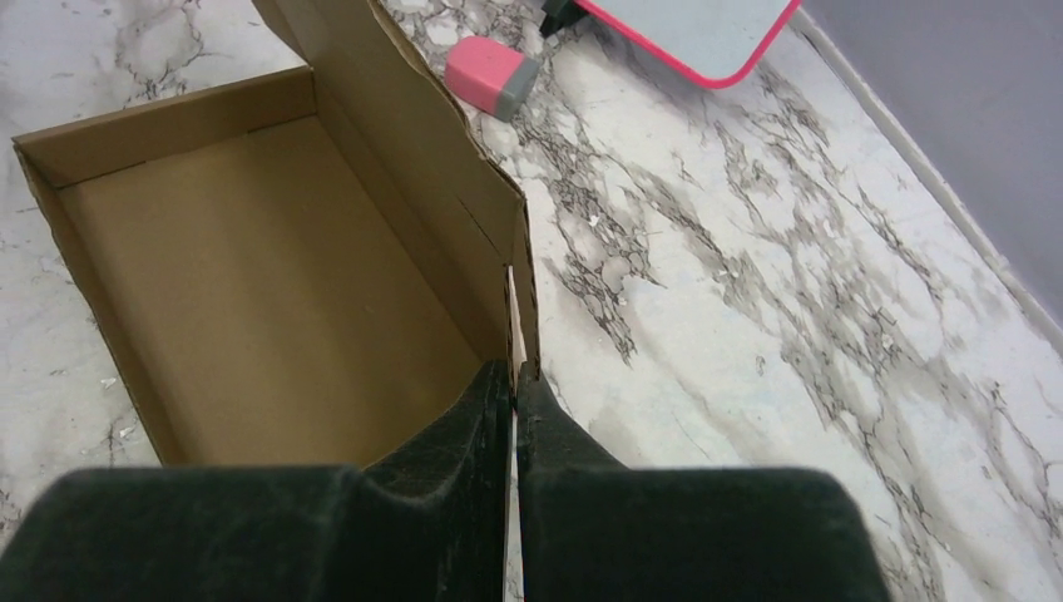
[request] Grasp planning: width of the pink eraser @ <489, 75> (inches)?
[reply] 2.1
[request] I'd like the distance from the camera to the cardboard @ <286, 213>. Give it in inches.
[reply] 10.6
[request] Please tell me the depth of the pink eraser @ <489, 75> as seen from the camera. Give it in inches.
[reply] 13.0
